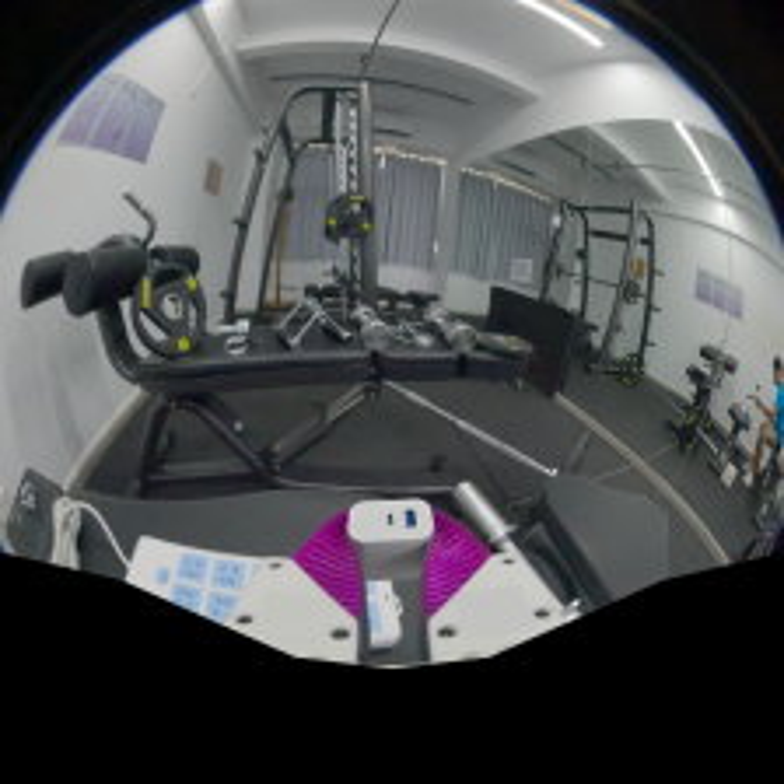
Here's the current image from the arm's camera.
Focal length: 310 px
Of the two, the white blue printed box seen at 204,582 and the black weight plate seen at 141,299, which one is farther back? black weight plate
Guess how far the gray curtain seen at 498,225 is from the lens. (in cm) 411.7
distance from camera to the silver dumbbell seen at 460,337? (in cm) 79.6
